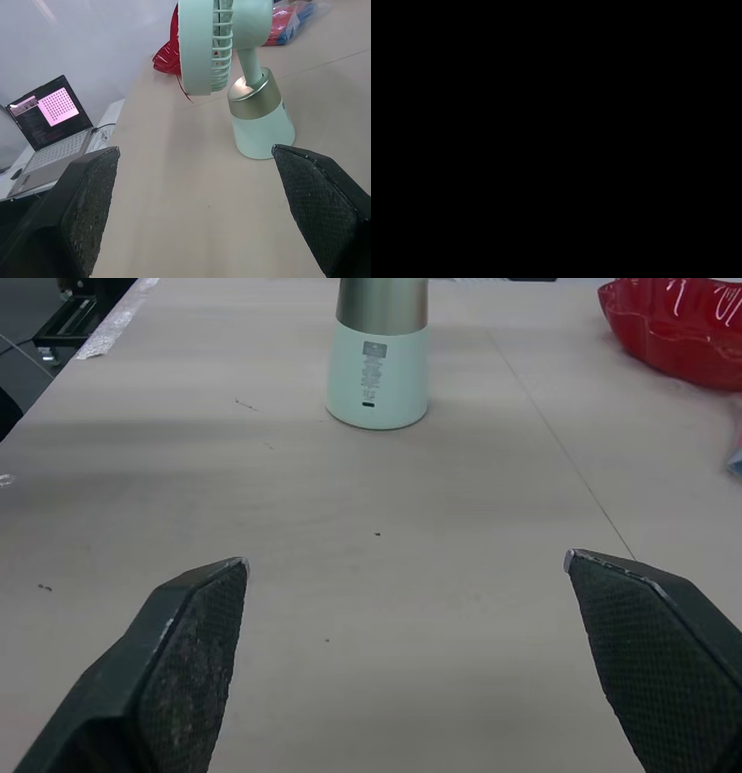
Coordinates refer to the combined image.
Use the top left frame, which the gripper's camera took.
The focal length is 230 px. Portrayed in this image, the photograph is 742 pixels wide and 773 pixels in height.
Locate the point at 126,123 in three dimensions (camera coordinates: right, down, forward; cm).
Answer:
(-13.4, -3.2, 51.7)

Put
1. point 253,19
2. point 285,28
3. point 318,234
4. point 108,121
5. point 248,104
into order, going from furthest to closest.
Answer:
point 108,121 → point 285,28 → point 248,104 → point 253,19 → point 318,234

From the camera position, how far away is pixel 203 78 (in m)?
0.20

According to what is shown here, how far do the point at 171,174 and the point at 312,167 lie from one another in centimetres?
27.7

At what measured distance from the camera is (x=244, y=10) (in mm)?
186

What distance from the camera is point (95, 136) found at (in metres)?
0.80

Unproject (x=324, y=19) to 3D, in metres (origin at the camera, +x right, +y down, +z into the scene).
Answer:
(0.299, -0.255, 0.490)

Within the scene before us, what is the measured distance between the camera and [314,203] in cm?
7.2

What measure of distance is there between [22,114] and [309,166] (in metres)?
1.03

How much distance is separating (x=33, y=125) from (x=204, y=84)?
0.90 metres

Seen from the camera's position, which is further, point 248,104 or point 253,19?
point 248,104

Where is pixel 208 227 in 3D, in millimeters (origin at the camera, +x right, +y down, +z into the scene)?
(25, 100, 254)

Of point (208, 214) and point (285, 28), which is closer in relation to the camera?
point (208, 214)

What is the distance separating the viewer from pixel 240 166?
297mm

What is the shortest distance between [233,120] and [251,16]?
5.07 inches

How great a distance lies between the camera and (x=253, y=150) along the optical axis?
0.29 metres

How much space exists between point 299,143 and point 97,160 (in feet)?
0.89

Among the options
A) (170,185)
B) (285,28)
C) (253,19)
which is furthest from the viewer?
(285,28)

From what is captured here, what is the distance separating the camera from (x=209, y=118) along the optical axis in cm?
40.1

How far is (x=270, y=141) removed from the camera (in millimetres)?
279

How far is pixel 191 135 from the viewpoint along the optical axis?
0.39 meters

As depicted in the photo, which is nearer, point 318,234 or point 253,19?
point 318,234

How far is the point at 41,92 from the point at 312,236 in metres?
0.97
